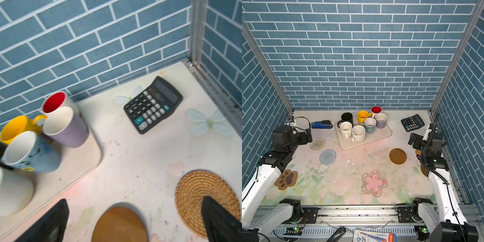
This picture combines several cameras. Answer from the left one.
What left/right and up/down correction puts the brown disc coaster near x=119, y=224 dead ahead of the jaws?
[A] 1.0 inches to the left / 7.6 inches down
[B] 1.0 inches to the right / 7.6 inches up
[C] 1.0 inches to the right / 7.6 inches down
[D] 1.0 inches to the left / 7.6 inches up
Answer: A
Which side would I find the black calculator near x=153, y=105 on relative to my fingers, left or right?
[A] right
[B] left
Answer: A
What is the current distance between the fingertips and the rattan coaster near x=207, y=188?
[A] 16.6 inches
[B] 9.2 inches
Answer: B
